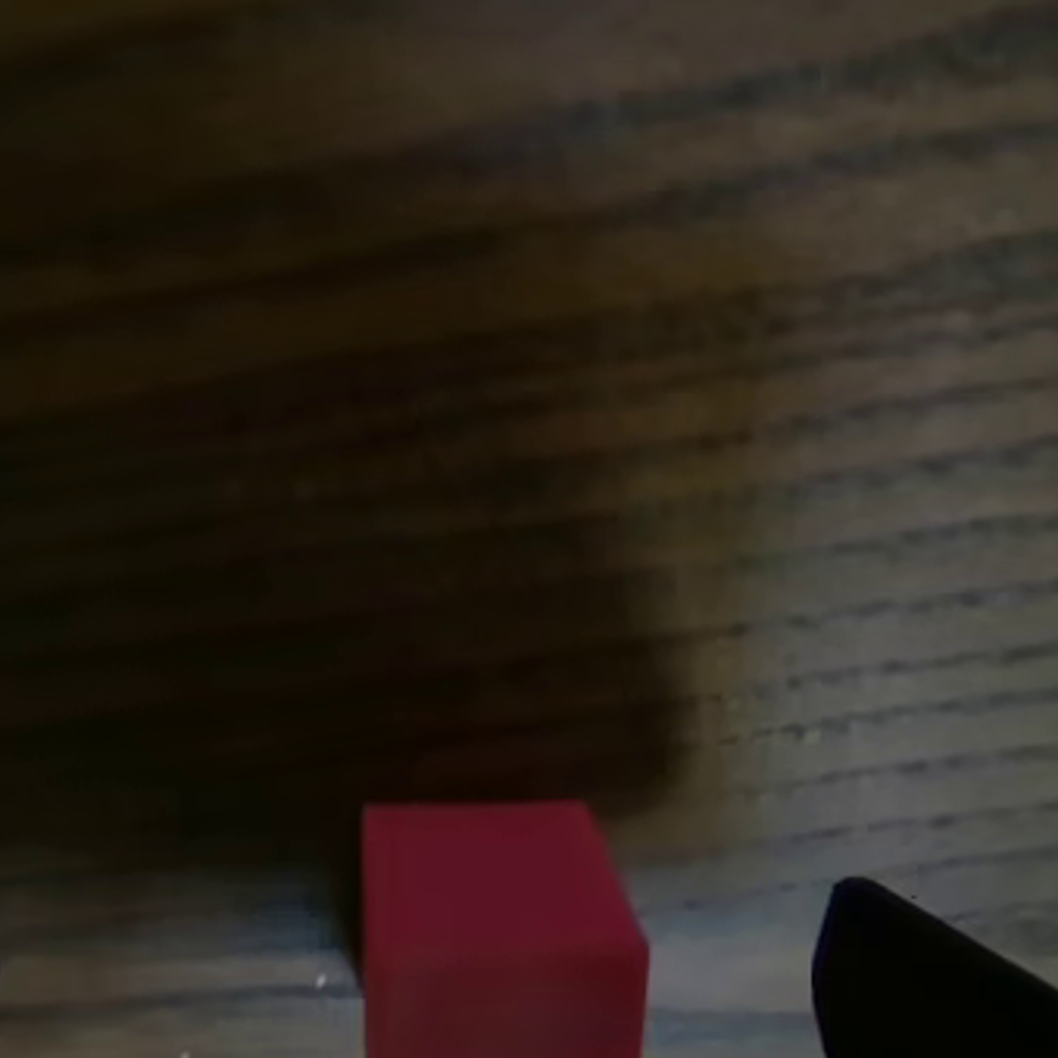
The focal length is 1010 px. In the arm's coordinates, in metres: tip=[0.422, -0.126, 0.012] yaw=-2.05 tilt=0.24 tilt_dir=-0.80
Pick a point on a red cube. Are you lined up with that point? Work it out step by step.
Red cube: at (504, 950)
Where the gripper would land: (394, 936)
Error right in the image: about 0.009 m
Error up in the image: about 0.005 m
Image right, in the arm's axes = (cos(yaw), sin(yaw)) = (cos(-2.05), sin(-2.05)) = (-0.461, -0.887)
Image up, in the arm's axes = (-sin(yaw), cos(yaw)) = (0.887, -0.461)
Move = error right * image right + error up * image up = 0.009 * (-0.461, -0.887) + 0.005 * (0.887, -0.461) = (0.000, -0.010) m
New position = tip + move = (0.422, -0.126) + (0.000, -0.010) = (0.422, -0.136) m
Distance to move = sqrt(0.000^2 + (-0.010)^2) = 0.010 m
Lined up (within 0.02 m)? 0.010 < 0.02, so yes
